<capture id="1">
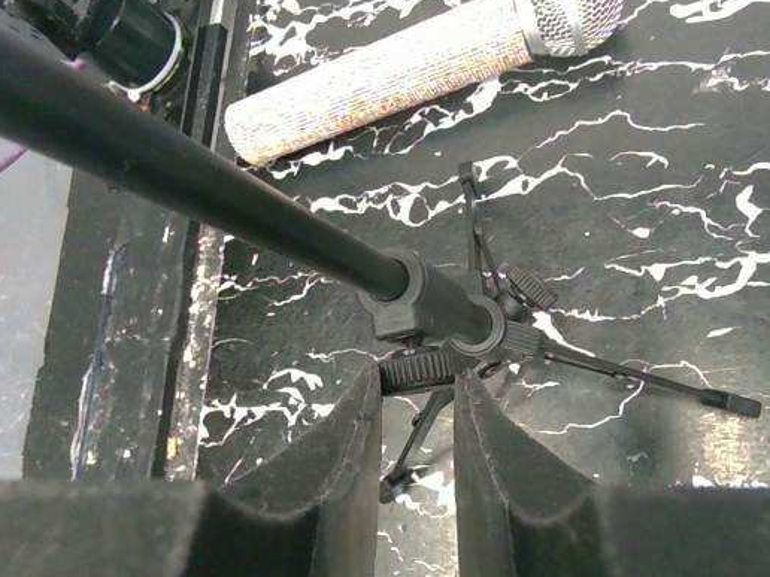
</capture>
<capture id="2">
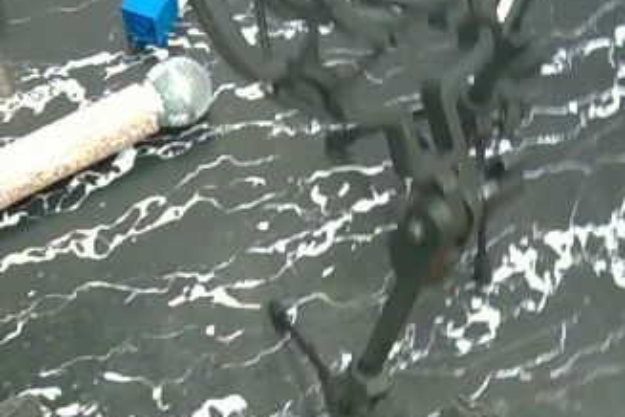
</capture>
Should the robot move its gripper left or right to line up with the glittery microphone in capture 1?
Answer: right
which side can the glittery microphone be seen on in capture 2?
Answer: left
